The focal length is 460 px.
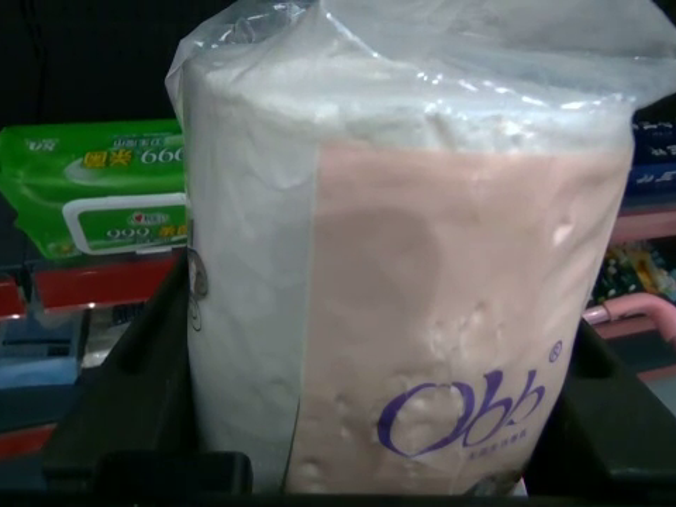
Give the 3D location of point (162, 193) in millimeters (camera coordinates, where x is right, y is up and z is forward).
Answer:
(-124, 42, 321)

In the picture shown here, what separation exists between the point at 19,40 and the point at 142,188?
1.086ft

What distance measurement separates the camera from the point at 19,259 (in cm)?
36.6

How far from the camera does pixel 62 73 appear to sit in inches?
19.64

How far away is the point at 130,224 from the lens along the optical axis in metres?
0.334

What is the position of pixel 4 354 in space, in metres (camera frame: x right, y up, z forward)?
(-0.495, -0.150, 0.656)

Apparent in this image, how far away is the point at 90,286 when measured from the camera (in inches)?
14.84

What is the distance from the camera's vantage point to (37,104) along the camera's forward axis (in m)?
0.469

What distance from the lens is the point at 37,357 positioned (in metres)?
0.666

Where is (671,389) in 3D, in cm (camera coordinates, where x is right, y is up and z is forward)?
(85.6, -35.1, 124.0)

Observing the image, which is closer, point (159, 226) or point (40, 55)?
point (159, 226)

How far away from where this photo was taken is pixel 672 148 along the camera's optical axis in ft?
1.919

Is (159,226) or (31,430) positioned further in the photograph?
(31,430)

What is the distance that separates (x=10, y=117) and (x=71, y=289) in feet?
0.710

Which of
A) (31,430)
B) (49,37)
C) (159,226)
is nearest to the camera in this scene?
(159,226)

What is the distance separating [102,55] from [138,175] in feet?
0.970

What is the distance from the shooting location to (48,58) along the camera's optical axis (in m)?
0.499

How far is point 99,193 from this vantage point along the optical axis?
307 millimetres

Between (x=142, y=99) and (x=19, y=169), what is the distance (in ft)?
0.787

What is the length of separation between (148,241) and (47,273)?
9.1 cm

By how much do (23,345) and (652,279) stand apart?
1.230 m

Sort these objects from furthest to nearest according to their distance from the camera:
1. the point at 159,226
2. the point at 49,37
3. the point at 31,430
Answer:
the point at 31,430, the point at 49,37, the point at 159,226
